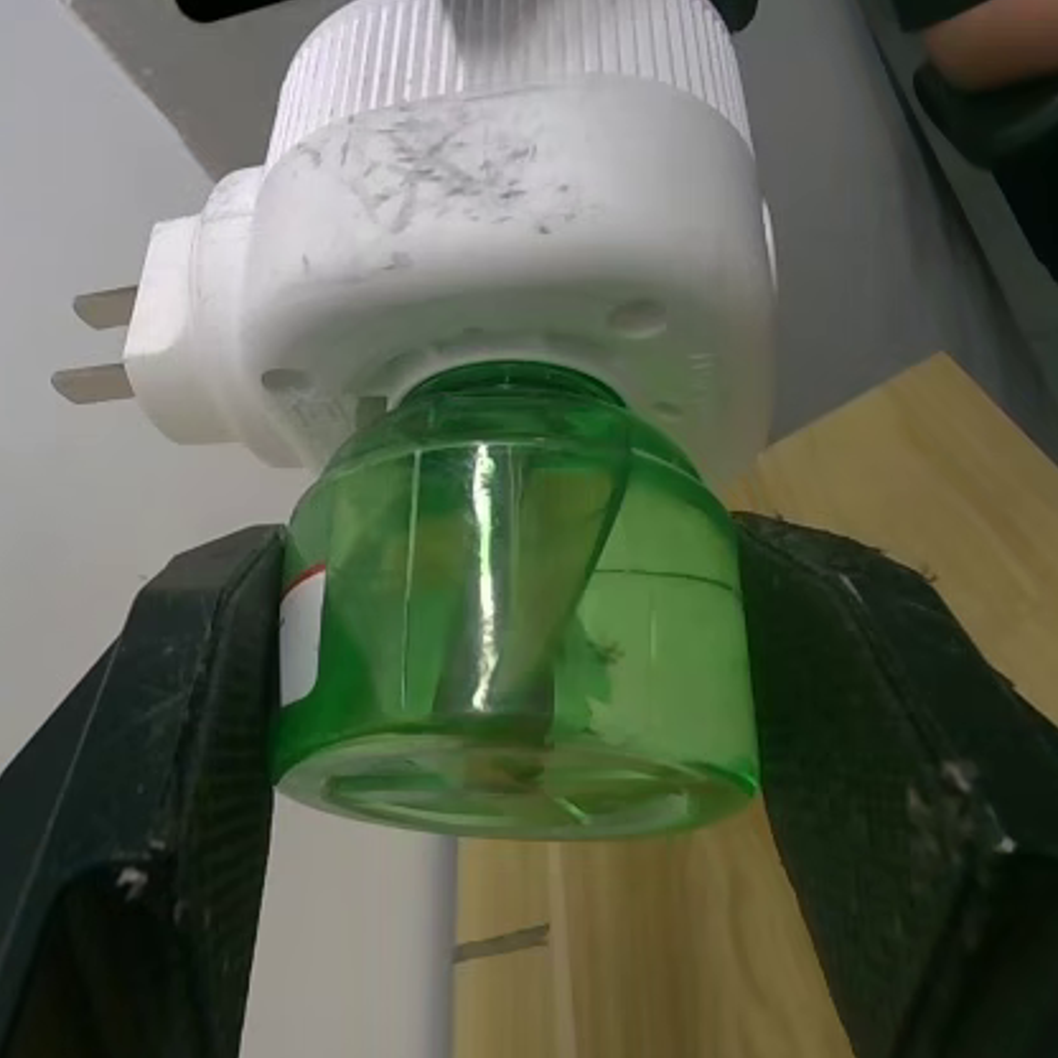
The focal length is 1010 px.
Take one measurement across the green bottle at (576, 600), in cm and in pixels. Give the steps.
Physical span ≈ 3.8 cm
Edge pixels: (283, 600), (741, 600)
Span in the image = 741 - 283 = 458 px
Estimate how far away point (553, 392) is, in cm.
8.5
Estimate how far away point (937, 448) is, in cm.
44.8
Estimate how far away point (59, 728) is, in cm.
6.7
